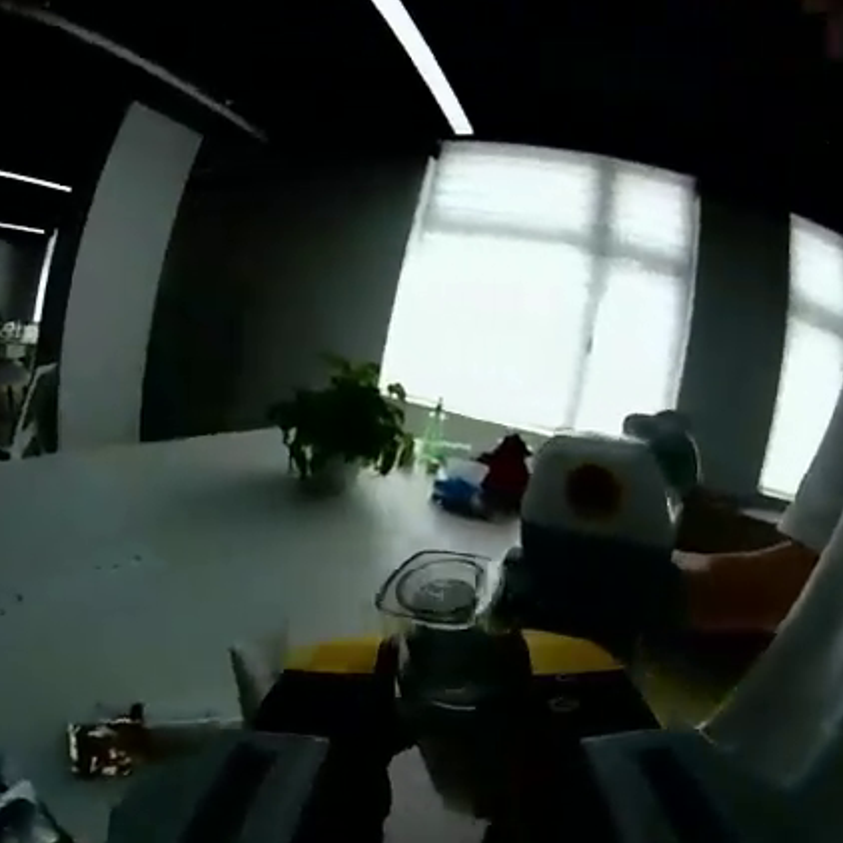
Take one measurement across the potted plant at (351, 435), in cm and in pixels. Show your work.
Actual size ≈ 29.2 cm
Opposite edges: (311, 390), (384, 472)
Apparent size = √((384 - 311)² + (472 - 390)²) = 110 px
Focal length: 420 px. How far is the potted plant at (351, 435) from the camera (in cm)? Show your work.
Distance from the camera = focal length × actual size / apparent size = 420 × 29.2 / 110 = 111.5 cm
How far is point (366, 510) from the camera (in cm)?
101.4
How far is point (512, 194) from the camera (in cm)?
235.4
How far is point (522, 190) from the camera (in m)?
2.333
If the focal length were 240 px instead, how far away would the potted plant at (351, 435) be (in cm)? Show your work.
Distance from the camera = focal length × actual size / apparent size = 240 × 29.2 / 110 = 63.7 cm
